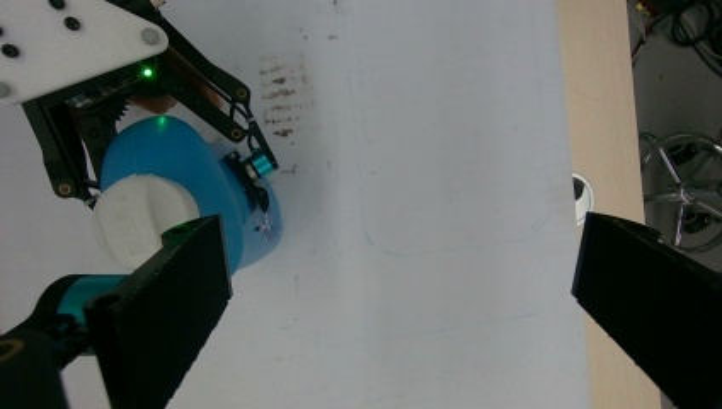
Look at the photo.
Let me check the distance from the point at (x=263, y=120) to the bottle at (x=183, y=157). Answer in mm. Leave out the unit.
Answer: 166
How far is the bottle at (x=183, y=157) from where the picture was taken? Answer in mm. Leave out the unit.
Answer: 161
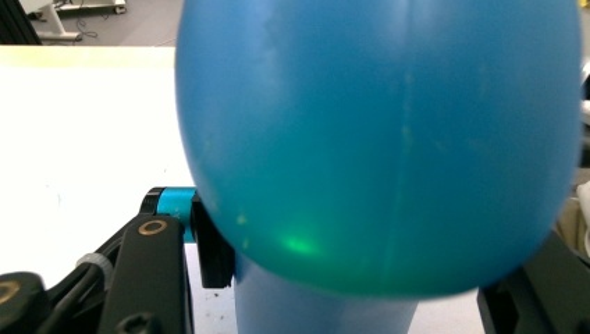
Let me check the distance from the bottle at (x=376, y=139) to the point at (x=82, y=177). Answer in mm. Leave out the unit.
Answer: 258
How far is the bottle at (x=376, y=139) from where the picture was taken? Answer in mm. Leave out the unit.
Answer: 45
